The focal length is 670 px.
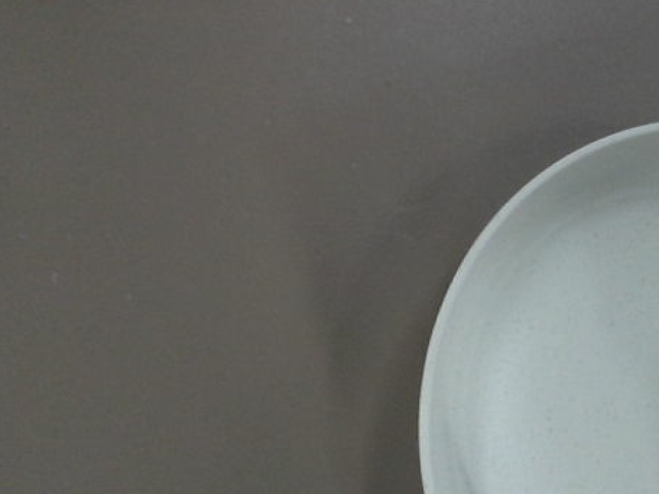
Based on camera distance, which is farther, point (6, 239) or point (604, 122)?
point (604, 122)

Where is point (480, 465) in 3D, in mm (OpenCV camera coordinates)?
(49, 71, 213)

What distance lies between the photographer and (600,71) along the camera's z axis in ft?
0.809

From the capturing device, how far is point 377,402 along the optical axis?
0.724 ft

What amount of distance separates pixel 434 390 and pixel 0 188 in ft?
0.499

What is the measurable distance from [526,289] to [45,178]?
164 millimetres

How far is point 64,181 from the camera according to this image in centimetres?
22.4

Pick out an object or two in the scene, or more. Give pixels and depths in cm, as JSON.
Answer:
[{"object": "plate", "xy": [636, 380], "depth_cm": 22.5}]

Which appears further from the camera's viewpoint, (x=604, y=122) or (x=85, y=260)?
(x=604, y=122)

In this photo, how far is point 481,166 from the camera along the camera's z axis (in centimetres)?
23.7

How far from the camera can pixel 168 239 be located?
0.734 ft

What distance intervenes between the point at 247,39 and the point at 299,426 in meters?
0.133

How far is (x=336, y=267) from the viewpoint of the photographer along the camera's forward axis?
0.227 metres

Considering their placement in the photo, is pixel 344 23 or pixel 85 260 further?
pixel 344 23

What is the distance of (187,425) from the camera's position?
0.215 m

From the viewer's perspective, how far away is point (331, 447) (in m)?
0.217

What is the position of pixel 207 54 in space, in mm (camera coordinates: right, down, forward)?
(-42, -66, 235)

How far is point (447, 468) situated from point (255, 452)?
0.201ft
